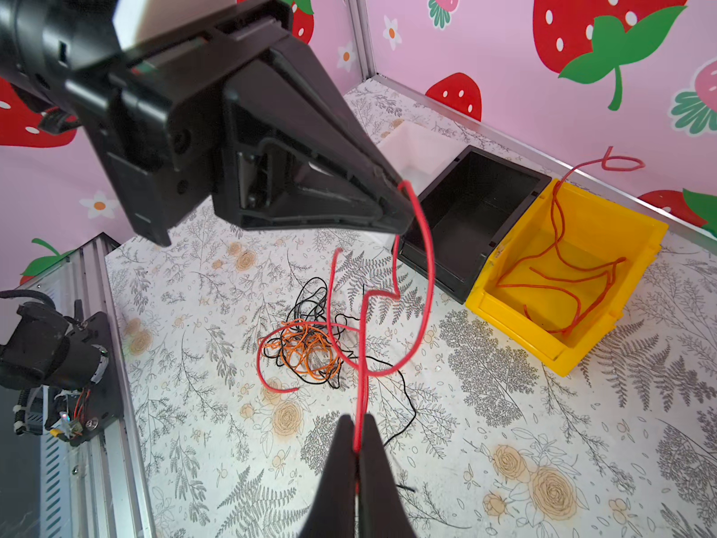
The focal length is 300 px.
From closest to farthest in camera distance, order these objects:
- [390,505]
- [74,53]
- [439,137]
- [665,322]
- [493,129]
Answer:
[390,505] < [74,53] < [665,322] < [439,137] < [493,129]

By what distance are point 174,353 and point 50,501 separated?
0.206m

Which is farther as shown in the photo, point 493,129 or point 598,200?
point 493,129

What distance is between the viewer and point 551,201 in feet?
1.228

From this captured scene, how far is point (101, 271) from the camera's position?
594mm

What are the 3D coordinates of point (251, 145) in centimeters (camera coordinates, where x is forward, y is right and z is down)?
(10.8, -3.9, -4.2)

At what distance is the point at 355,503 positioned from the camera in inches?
2.65

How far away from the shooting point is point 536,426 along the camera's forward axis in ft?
1.051

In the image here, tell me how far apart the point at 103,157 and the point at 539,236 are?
46.7cm

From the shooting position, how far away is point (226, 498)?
1.150 ft

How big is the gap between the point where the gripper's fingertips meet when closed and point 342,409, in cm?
29.8

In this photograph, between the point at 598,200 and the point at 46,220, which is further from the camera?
the point at 46,220

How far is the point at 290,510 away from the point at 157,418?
0.226 meters

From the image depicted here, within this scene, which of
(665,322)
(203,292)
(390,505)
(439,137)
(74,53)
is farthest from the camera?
(203,292)

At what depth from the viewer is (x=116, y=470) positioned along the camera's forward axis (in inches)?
15.47

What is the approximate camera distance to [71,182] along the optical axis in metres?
0.570

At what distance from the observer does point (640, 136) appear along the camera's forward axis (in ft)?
1.302

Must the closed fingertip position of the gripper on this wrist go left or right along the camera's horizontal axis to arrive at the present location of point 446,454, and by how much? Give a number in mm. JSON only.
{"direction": "right", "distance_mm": 94}

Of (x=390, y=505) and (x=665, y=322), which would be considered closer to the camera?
(x=390, y=505)

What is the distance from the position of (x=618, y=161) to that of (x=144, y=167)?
57.1cm

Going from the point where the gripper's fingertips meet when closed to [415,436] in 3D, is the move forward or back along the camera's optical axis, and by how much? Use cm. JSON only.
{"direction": "forward", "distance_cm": 24.4}

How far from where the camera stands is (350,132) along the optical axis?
0.379 feet

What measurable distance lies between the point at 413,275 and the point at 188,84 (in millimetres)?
380

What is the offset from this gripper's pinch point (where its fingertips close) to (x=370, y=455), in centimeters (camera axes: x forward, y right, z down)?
(-2.0, 0.4, -0.5)

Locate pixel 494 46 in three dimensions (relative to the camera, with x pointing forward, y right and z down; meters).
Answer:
(0.489, 0.223, -0.343)

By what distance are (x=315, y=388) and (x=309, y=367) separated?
2.7 centimetres

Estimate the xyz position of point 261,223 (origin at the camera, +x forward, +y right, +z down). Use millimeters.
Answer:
(138, -45, -19)
